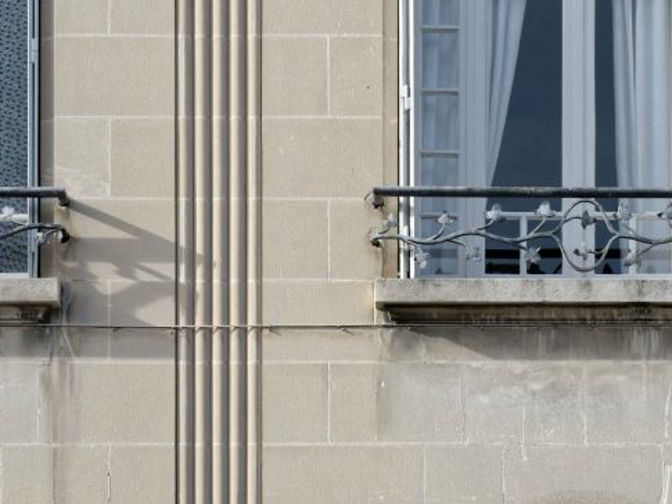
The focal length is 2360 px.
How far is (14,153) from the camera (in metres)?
14.6

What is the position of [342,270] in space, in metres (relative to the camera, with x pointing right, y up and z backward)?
(0.04, -0.11, -14.11)

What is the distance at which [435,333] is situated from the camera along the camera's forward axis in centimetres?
1398

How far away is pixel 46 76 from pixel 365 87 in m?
1.93

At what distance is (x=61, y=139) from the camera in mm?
14278

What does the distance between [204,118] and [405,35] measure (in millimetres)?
1332

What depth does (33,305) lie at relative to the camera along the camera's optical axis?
13943 millimetres

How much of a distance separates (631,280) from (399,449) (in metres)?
1.69

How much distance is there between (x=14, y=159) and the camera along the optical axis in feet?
48.0

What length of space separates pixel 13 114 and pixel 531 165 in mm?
3232

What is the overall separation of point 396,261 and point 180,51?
182cm

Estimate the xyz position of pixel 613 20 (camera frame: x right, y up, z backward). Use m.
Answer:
(1.74, 1.46, -14.80)

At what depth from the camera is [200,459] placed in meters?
14.0

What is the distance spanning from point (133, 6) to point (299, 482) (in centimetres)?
306

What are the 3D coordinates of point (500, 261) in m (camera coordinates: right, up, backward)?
(1.01, -0.06, -14.44)

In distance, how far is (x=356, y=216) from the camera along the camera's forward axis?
558 inches

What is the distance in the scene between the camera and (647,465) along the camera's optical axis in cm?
1390

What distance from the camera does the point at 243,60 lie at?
14.3m
